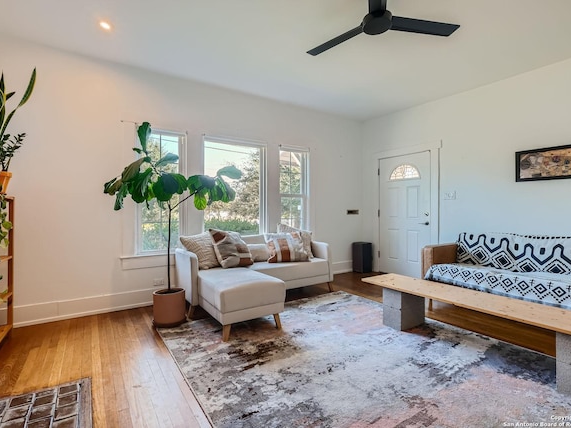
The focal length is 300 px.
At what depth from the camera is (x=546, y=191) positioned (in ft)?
11.2

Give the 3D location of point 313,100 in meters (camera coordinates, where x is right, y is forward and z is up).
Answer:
(0.41, 4.40, 1.68)

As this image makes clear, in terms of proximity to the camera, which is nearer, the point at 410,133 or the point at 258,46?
the point at 258,46

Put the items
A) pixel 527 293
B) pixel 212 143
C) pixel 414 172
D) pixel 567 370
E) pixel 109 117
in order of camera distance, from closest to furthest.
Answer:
pixel 567 370 → pixel 527 293 → pixel 109 117 → pixel 212 143 → pixel 414 172

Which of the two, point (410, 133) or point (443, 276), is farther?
point (410, 133)

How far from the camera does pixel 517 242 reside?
341 centimetres

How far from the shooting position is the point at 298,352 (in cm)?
225

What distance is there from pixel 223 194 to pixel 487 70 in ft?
10.9

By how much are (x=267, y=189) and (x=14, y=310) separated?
10.1ft

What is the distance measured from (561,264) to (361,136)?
3398 mm

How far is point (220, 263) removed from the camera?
3.24 m

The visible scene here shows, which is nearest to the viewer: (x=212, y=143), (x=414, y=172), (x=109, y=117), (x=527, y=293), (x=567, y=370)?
(x=567, y=370)

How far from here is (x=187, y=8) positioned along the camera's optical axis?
2.33m

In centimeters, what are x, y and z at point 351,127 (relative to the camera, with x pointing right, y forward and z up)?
(118, 535, 155)

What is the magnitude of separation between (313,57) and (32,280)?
11.8 ft

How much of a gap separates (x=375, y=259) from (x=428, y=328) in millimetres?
2535

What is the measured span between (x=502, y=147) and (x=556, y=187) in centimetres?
73

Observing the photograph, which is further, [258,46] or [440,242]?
[440,242]

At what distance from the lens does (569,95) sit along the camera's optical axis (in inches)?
128

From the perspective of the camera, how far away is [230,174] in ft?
10.1

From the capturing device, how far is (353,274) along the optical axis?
16.3 feet

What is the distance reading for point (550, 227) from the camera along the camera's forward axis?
3397 millimetres

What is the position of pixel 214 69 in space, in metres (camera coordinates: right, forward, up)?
(-0.82, 3.37, 1.66)
